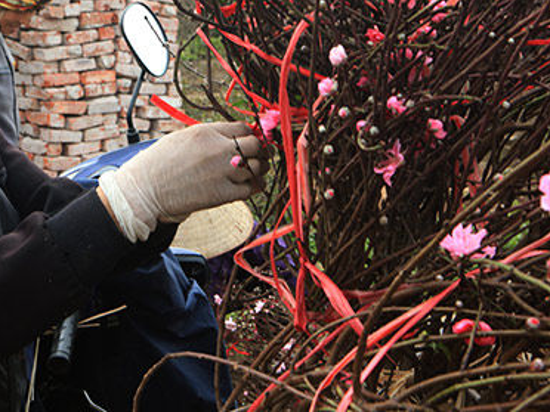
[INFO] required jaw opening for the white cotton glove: 0.1 m.
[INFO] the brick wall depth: 4.6 m.
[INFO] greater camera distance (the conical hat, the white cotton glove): The conical hat.
